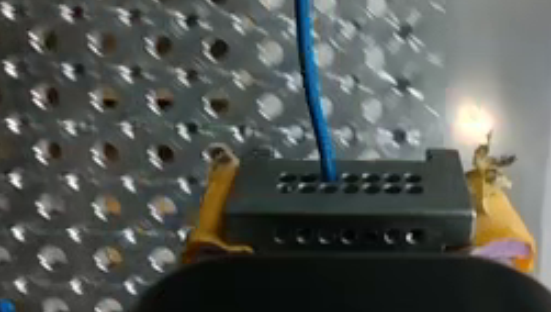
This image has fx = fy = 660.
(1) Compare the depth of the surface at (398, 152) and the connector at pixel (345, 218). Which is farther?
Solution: I'd go with the surface at (398, 152).
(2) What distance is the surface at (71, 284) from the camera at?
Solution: Looks like 26.1 cm.
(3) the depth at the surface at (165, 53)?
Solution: Estimated at 24.7 cm.
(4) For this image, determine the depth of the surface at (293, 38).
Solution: 24.5 cm or so.
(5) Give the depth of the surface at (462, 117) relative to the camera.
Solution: The surface at (462, 117) sits about 25.0 cm away.
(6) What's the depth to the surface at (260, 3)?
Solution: 24.2 cm, roughly.
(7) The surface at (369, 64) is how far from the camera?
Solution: The surface at (369, 64) sits about 24.7 cm away.
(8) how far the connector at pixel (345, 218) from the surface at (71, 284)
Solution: Best guess: 17.9 cm.
